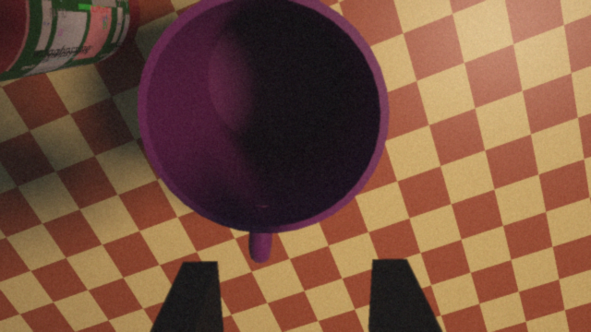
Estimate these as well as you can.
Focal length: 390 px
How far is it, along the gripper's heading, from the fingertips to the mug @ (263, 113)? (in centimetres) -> 15.2 cm
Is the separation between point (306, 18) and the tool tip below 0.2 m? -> yes
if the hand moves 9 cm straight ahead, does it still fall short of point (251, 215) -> no
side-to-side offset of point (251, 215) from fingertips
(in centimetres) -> left 1.7 cm
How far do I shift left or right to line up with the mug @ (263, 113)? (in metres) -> left 0.019 m
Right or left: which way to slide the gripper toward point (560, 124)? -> right
